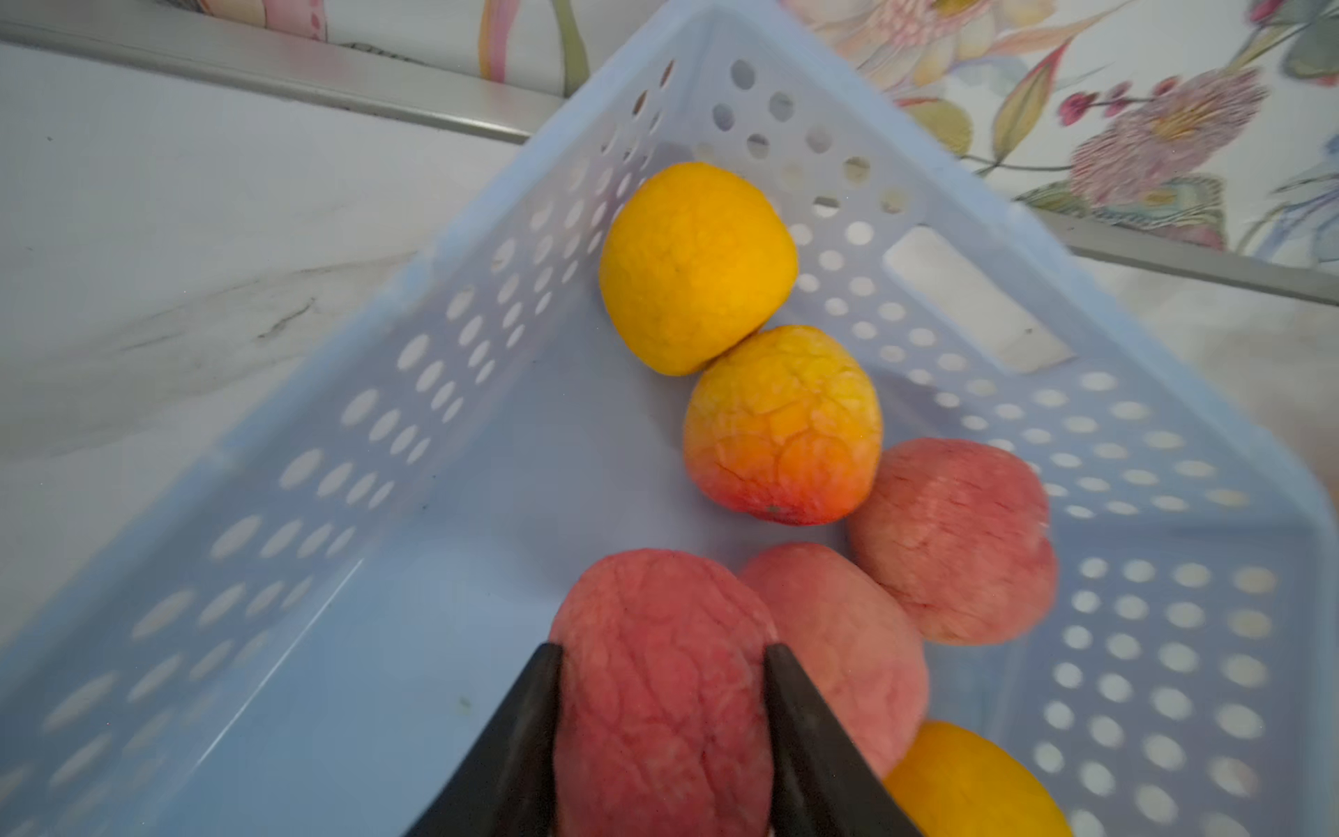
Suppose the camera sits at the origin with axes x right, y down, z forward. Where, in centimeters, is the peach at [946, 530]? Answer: (8.7, 3.5, 14.4)
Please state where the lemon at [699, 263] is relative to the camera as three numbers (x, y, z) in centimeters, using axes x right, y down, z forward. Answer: (1.0, -3.7, 12.9)
